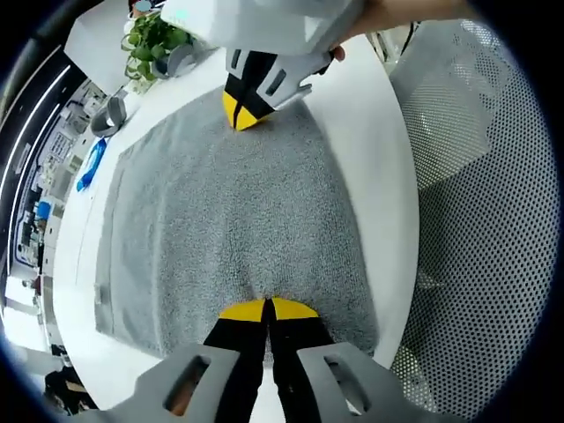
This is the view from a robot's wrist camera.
farther from camera: the spot at pixel (x=153, y=92) or the spot at pixel (x=280, y=159)? -> The spot at pixel (x=153, y=92) lies farther out.
What distance separates the spot at pixel (x=211, y=295) from the camera? Round it. -> Looks like 13 cm.
Is the spot at pixel (x=311, y=137) nearer than 30 cm to the camera or not? -> yes
Looking at this photo, is the spot at pixel (x=181, y=155) farther from the camera than the spot at pixel (x=296, y=89)? -> yes
